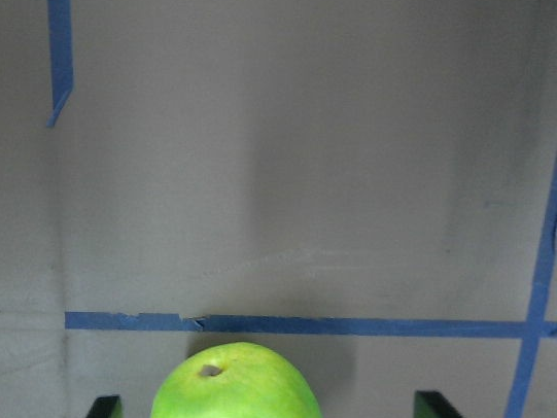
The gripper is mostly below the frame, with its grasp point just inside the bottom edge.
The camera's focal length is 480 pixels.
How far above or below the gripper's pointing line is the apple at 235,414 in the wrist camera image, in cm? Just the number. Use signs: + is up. -2.2
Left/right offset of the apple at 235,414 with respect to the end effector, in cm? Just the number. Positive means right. -1.0
